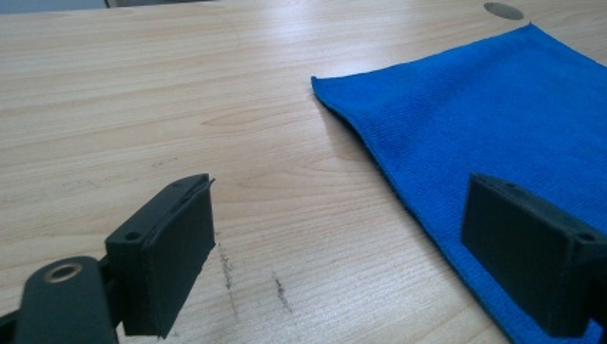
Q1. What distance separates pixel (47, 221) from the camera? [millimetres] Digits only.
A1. 147

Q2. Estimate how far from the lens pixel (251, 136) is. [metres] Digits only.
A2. 0.198

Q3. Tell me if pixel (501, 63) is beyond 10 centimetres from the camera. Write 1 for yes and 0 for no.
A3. 1

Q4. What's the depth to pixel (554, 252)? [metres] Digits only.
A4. 0.066

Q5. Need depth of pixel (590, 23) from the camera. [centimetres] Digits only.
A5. 38.4

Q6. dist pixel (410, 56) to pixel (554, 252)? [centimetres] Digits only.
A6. 25.6

